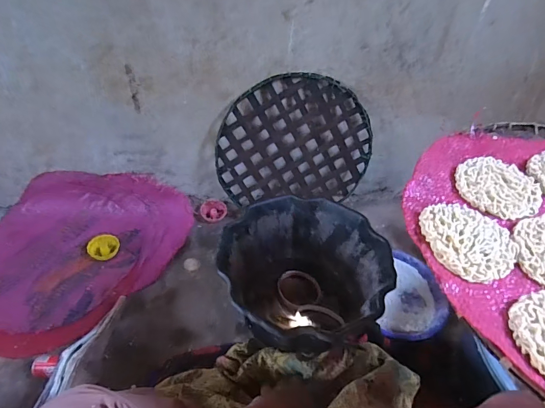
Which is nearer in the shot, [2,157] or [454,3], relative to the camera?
[454,3]

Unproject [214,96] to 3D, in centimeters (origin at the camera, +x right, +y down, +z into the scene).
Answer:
(-11.9, -22.2, 76.3)

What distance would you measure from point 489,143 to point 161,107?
0.602 m

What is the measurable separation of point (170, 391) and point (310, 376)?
0.699ft

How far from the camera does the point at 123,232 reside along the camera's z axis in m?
0.863

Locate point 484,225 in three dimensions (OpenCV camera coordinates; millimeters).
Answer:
(176, 18, 309)

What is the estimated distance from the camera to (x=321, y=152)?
2.844 feet

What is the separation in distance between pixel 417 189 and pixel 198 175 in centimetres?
63.1

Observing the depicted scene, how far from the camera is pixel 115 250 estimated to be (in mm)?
817

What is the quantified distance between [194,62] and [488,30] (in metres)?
0.591

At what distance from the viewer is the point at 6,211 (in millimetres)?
873

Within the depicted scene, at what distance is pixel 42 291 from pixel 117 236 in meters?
0.177

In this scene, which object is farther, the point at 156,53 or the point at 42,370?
the point at 156,53

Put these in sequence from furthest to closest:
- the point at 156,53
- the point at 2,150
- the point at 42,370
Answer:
the point at 2,150 > the point at 156,53 > the point at 42,370

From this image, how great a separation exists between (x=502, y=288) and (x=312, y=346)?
1.229ft

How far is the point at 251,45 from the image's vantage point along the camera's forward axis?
0.702m

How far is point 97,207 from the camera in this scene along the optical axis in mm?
889

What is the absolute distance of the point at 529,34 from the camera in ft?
2.532

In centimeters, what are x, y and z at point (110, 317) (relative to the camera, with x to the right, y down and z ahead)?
(-28.5, 20.1, 65.6)

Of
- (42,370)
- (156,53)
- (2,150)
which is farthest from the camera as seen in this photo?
(2,150)

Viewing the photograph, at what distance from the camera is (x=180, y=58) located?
2.313 ft

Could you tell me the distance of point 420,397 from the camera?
63.6 cm
